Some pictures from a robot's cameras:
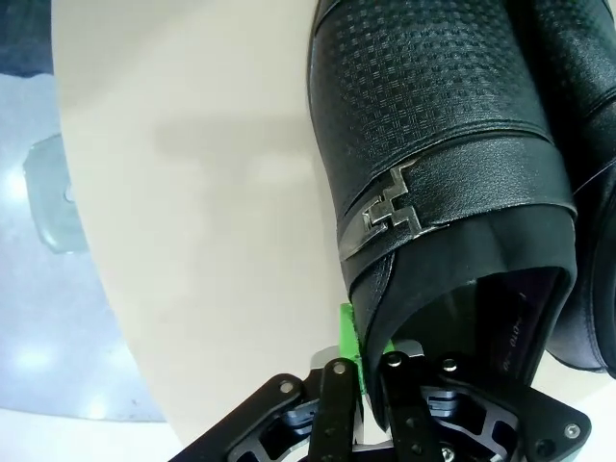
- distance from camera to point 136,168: 161 millimeters
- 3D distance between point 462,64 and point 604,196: 79 millimeters
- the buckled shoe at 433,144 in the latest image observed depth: 102 millimeters
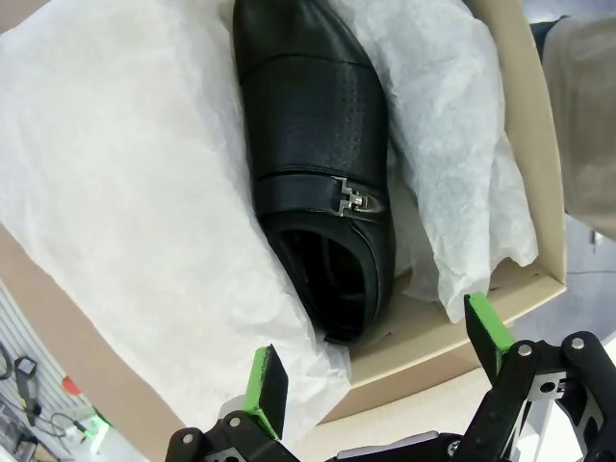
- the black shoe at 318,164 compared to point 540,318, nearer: The black shoe at 318,164
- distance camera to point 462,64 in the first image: 102 millimeters
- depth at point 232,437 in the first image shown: 82 millimeters
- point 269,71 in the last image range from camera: 206 millimeters
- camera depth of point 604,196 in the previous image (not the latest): 104 millimeters
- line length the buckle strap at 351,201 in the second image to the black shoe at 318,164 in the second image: 30 millimeters
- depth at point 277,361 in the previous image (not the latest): 205 millimeters
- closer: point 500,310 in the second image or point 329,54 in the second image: Point 329,54 in the second image
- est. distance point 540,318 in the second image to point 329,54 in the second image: 1755 millimeters
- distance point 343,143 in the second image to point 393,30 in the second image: 78 millimeters
